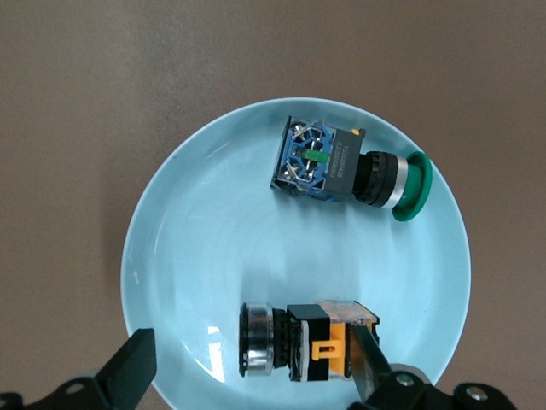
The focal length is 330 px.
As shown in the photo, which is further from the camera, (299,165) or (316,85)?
(316,85)

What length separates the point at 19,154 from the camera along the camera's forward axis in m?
0.170

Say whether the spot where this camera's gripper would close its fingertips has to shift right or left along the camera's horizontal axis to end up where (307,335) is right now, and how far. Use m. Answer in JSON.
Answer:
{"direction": "right", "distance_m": 0.025}

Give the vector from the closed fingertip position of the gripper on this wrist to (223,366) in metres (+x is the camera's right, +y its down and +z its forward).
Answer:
(-0.018, 0.023, 0.014)

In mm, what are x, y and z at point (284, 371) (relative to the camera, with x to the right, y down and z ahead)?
(5, 90, 183)

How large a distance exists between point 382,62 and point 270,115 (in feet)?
0.274

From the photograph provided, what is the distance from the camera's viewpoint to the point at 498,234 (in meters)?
0.208

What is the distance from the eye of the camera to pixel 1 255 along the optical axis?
6.58 inches

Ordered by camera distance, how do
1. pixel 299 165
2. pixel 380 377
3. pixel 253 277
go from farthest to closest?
pixel 253 277 → pixel 299 165 → pixel 380 377

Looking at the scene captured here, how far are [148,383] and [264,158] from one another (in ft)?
0.402

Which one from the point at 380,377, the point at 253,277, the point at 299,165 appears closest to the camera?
the point at 380,377

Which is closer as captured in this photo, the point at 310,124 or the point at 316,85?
the point at 310,124

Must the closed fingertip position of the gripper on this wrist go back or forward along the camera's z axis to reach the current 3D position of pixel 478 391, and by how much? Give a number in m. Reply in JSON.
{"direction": "back", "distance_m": 0.070}

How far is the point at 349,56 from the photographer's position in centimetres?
19.9

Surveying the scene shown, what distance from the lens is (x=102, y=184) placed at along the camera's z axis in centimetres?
17.6

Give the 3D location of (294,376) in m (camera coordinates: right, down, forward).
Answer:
(0.009, 0.076, 0.149)

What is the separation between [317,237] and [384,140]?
6.6 centimetres

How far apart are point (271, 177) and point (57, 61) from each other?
5.12 inches

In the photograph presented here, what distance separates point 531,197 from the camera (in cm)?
21.2

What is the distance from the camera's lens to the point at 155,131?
0.181 meters

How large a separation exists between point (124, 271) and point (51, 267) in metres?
0.047

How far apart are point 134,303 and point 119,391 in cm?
5.1

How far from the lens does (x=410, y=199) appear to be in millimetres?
171

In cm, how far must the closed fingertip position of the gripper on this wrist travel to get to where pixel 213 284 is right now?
3.5

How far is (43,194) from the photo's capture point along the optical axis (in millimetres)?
171

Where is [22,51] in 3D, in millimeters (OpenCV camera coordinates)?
(-133, -83, 173)
